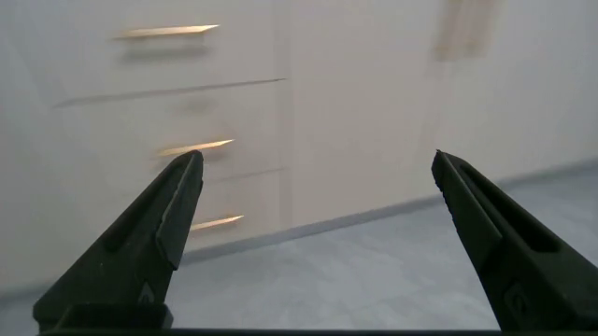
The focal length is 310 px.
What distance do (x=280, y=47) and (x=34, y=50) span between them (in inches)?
15.69

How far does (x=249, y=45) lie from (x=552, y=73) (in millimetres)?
824

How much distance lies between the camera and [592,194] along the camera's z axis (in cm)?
110.9

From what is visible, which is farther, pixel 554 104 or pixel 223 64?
pixel 554 104

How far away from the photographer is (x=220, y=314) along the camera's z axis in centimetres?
78.6

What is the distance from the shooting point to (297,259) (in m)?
0.912

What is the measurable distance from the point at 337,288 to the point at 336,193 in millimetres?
264

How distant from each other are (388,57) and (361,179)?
0.336 m

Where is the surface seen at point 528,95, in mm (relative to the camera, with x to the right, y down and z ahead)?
(649, -209, 841)

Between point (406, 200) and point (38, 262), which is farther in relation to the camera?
point (406, 200)

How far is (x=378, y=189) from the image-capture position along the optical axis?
2.944 ft

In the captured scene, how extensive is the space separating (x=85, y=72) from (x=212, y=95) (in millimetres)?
211

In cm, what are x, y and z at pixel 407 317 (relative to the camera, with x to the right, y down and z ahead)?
(28.9, 38.7, 78.7)

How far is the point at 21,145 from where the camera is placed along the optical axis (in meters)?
0.543

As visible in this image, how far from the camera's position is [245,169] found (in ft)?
2.335

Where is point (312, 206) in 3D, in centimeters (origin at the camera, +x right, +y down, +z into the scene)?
(4.3, 10.4, 85.2)

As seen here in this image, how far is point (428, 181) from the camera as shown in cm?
95.0

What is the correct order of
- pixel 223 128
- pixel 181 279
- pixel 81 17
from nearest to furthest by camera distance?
pixel 81 17 → pixel 223 128 → pixel 181 279

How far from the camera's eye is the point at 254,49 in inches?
22.28

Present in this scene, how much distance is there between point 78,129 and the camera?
0.554 metres

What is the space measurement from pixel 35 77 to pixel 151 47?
0.191 m

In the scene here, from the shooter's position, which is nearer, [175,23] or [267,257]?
[175,23]

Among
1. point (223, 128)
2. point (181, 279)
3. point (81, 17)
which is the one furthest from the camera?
point (181, 279)
